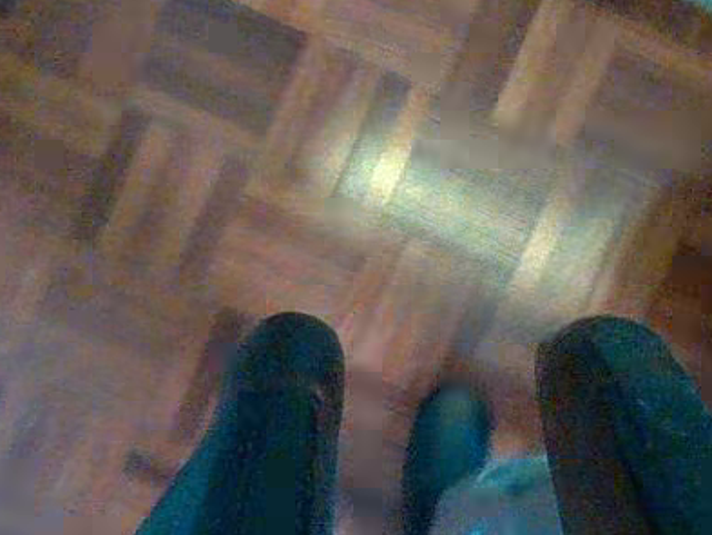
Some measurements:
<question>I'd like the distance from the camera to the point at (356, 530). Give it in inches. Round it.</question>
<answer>25in.</answer>
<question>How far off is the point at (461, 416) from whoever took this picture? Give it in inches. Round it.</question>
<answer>23in.</answer>
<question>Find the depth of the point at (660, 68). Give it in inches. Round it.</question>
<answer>24in.</answer>
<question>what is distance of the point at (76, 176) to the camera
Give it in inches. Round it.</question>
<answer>25in.</answer>
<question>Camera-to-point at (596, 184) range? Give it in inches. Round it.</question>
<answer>24in.</answer>
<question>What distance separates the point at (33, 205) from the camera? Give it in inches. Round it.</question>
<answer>25in.</answer>
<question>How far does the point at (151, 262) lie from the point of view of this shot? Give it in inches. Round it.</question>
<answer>25in.</answer>
